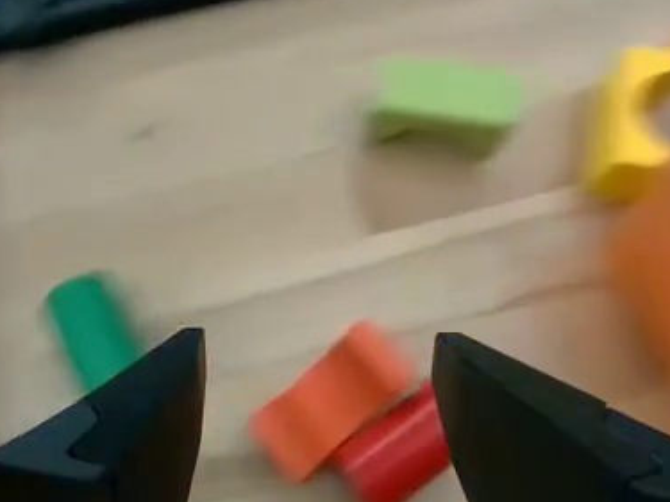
Operator: I'd like to know which is nearer the camera: the green roll at <93, 327> or the spot at pixel <472, 4>.
Robot: the green roll at <93, 327>
Operator: What distance is there between the green roll at <93, 327> and the spot at pixel <549, 22> in cm?
Robot: 28.4 centimetres
Operator: 9.7 centimetres: is the red roll at <395, 452> farther than that from the camera? Yes or no?
Robot: yes
Operator: Measured from the camera, is the spot at pixel <549, 22> farther than the spot at pixel <263, 247>? Yes or no?
Robot: yes
Operator: Camera distance of the spot at pixel <545, 476> in cm?
Robot: 7.5 centimetres
Operator: What's the length of the vector from the spot at pixel <27, 224> to the red roll at <395, 452> in cm?
Robot: 20.0 centimetres
Operator: Please determine how far apart the spot at pixel <492, 393> and the spot at pixel <263, 247> are. Report lengths in cm.
Robot: 19.4 centimetres
Operator: How far off is the spot at pixel <27, 224> from whoever took this picture in cm?
Robot: 26.6 centimetres
